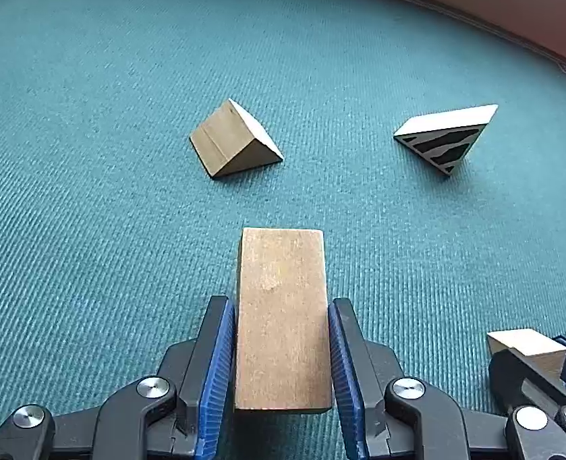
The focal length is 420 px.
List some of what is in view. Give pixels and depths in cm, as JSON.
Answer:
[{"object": "table cover", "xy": [7, 149], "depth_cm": 16.7}, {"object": "plain wedge", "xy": [235, 140], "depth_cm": 18.2}, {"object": "striped wedge", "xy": [446, 139], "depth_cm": 21.2}, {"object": "long block", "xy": [282, 318], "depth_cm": 11.9}]

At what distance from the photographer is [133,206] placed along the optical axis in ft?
0.54

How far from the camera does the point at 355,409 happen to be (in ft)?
0.26

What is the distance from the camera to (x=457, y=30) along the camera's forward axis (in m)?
0.38

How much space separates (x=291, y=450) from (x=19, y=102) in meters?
0.21

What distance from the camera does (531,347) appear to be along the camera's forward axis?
0.15 m

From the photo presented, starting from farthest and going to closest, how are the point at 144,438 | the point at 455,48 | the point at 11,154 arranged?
1. the point at 455,48
2. the point at 11,154
3. the point at 144,438

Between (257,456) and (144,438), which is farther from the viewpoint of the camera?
(257,456)

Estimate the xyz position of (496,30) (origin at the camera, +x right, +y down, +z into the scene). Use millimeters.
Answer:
(273, -247, 429)

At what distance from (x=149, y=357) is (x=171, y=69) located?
0.563 feet

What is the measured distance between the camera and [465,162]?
238 mm

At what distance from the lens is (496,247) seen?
199 mm

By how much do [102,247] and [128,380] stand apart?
0.178 ft

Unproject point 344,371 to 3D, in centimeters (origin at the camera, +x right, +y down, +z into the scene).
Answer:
(1.4, 3.3, 9.1)

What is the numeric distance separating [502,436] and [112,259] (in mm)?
140

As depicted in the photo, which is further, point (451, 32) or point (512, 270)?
point (451, 32)

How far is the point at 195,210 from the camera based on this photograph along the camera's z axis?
0.566 ft

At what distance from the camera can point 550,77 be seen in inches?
15.16
